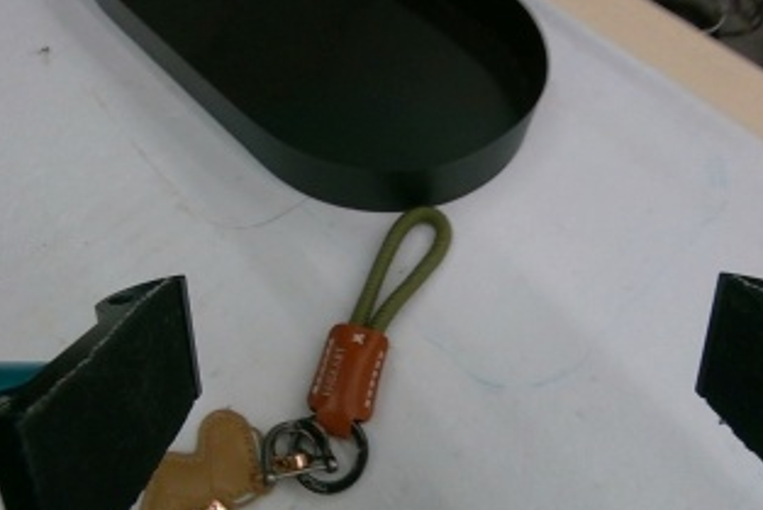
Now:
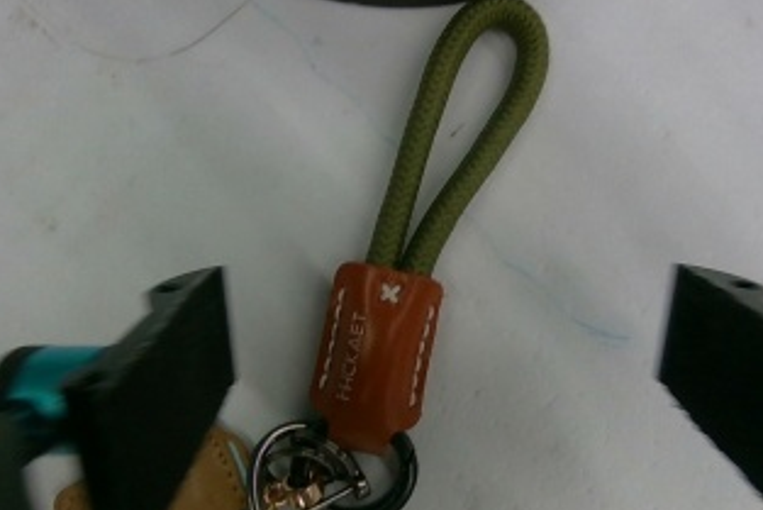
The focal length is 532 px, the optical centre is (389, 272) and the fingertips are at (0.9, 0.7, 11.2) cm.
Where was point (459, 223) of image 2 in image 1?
[401, 310]
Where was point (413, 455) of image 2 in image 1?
[366, 446]
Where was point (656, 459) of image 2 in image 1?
[526, 466]
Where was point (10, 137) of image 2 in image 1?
[160, 260]
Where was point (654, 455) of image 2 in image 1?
[524, 462]
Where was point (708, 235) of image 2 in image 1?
[548, 331]
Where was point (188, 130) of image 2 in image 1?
[257, 262]
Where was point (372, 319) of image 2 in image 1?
[347, 351]
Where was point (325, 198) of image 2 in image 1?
[327, 298]
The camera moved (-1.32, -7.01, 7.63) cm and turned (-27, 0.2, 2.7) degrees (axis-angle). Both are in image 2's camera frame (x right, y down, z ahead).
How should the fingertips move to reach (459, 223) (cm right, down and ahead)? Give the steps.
Match in image 1: (401, 310)
Lens distortion: small
Corrected for the turn = (401, 310) rotated by (27, -0.2, -2.7) degrees = (396, 47)
Disparity in y = 47 - 223 = -176 px
Pixels from centre = 47 - 272 = -225 px
Depth = (focal length * move down - pixels from centre * move ahead) / disparity = (532 * (-7.01) - (-225) * 7.63) / (-176) = (-3729.32 - (-1716.75)) / (-176) = -2012.57 / (-176) = 11.4 cm
Right of the camera = (x - centre x) * depth / focal length = (459 - 389) * 11.4 / 532 = 1.5 cm
Down from the camera = (y - centre y) * depth / focal length = (223 - 272) * 11.4 / 532 = -1.1 cm
From the fingertips = (right, down, depth) - fingertips = (1.5, -1.1, 11.4) - (0.9, 0.7, 11.2) = (0.6, -1.8, 0.2) cm
Would closing now pinch that exact spot? maybe
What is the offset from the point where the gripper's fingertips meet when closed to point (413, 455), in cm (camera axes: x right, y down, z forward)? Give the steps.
Match in image 1: (366, 446)
Lens distortion: small
Corrected for the turn = (366, 446) rotated by (27, -0.2, -2.7) degrees = (367, 190)
Disparity in y = 190 - 455 = -265 px
Pixels from centre = 190 - 272 = -82 px
Depth = (focal length * move down - pixels from centre * move ahead) / disparity = (532 * (-7.01) - (-82) * 7.63) / (-265) = (-3729.32 - (-625.66)) / (-265) = -3103.66 / (-265) = 11.7 cm
Right of the camera = (x - centre x) * depth / focal length = (413 - 389) * 11.7 / 532 = 0.5 cm
Down from the camera = (y - centre y) * depth / focal length = (455 - 272) * 11.7 / 532 = 4.0 cm
From the fingertips = (right, down, depth) - fingertips = (0.5, 4.0, 11.7) - (0.9, 0.7, 11.2) = (-0.4, 3.3, 0.5) cm
Would closing now pinch that exact spot? no
